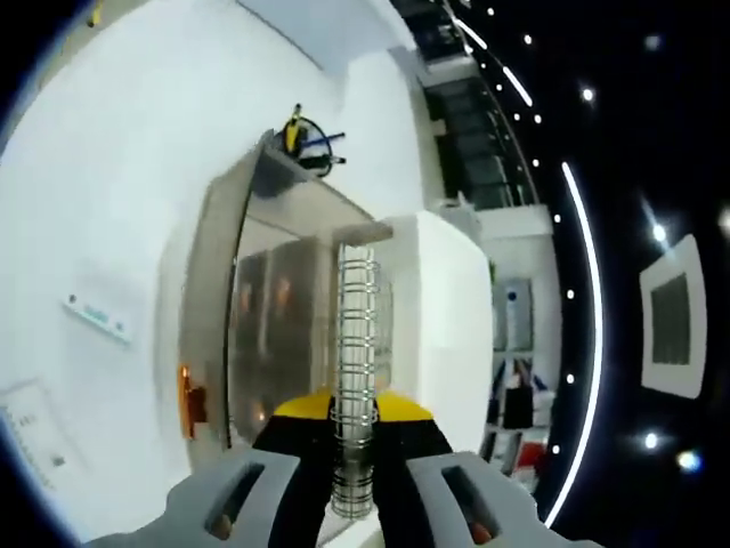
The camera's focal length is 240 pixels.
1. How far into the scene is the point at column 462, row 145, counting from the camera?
14.2 ft
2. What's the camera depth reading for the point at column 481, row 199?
14.9 ft
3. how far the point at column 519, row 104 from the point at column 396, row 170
17.6 ft
